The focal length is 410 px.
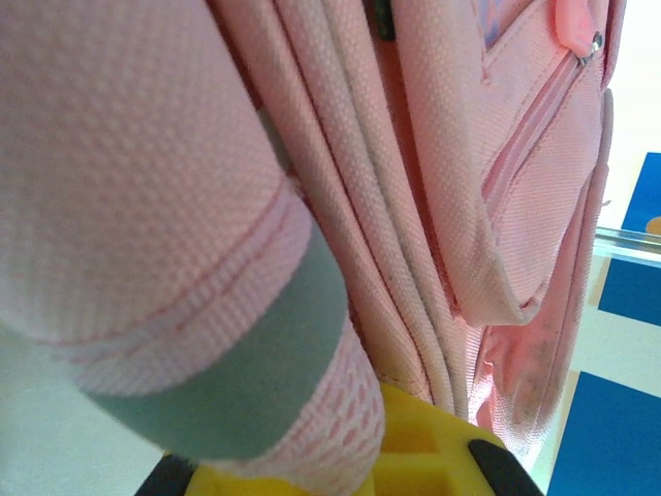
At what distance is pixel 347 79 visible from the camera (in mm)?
76

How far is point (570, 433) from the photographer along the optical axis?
66.2 cm

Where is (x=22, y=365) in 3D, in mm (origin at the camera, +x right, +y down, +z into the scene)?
(-71, 28, 93)

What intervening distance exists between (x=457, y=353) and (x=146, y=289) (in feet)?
0.290

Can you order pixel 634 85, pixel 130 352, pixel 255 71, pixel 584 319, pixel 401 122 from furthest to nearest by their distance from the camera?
pixel 584 319
pixel 634 85
pixel 401 122
pixel 255 71
pixel 130 352

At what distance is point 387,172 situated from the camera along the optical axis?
8.6cm

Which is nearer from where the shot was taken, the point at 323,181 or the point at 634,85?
the point at 323,181

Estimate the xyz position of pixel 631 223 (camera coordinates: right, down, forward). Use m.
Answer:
(0.500, -0.036, 0.669)

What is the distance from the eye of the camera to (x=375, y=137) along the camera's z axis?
0.269ft

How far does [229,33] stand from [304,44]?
0.49 inches

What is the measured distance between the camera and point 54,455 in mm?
104

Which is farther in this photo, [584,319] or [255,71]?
[584,319]

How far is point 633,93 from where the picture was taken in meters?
0.410

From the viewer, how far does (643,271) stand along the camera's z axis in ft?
2.270

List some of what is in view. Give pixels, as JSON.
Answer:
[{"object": "greyish band", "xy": [238, 362]}]

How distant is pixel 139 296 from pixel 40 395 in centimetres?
7.8

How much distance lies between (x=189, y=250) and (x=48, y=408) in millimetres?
86

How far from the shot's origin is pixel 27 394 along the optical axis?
0.095 meters
